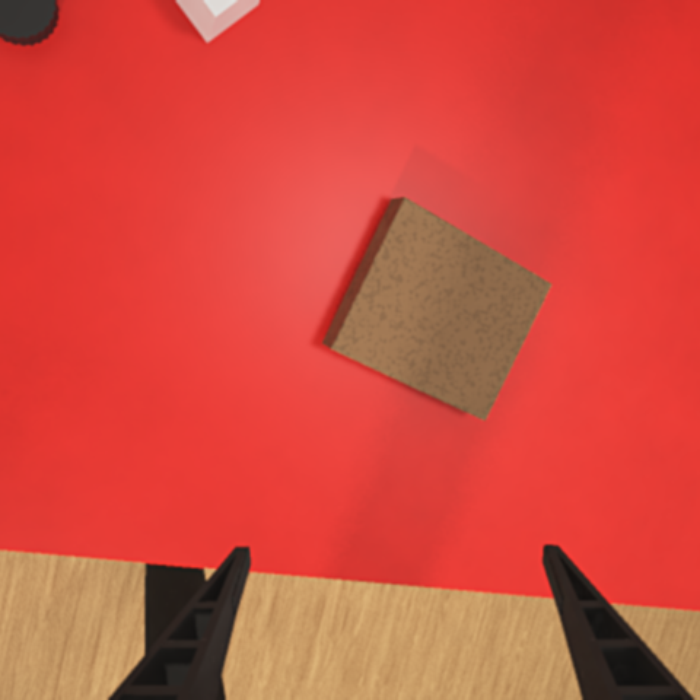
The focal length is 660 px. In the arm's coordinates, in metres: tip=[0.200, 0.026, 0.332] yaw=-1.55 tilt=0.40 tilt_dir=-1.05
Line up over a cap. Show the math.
Cap: at (19, 19)
Where the gripper would land: (238, 349)
Error right in the image ≈ -0.104 m
Error up in the image ≈ 0.184 m
Image right, in the arm's axes = (cos(yaw), sin(yaw)) = (cos(-1.55), sin(-1.55)) = (0.021, -1.000)
Image up, in the arm's axes = (-sin(yaw), cos(yaw)) = (1.000, 0.021)
Move = error right × image right + error up × image up = -0.104 × (0.021, -1.000) + 0.184 × (1.000, 0.021) = (0.182, 0.108) m
Goal = tip + move = (0.200, 0.026) + (0.182, 0.108) = (0.382, 0.134) m
Distance to move = √(0.182² + 0.108²) = 0.212 m
Lined up already (within 0.02 m)? 0.212 ≥ 0.02, so no
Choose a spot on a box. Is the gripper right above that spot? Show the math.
Box: at (436, 309)
Where the gripper would land: (238, 349)
Error right in the image ≈ 0.127 m
Error up in the image ≈ 0.021 m
Image right, in the arm's axes = (cos(yaw), sin(yaw)) = (cos(-1.55), sin(-1.55)) = (0.021, -1.000)
Image up, in the arm's axes = (-sin(yaw), cos(yaw)) = (1.000, 0.021)
Move = error right × image right + error up × image up = 0.127 × (0.021, -1.000) + 0.021 × (1.000, 0.021) = (0.024, -0.127) m
Goal = tip + move = (0.200, 0.026) + (0.024, -0.127) = (0.224, -0.101) m
Distance to move = √(0.024² + (-0.127)²) = 0.129 m
Lined up (within 0.02 m)? 0.129 ≥ 0.02, so no
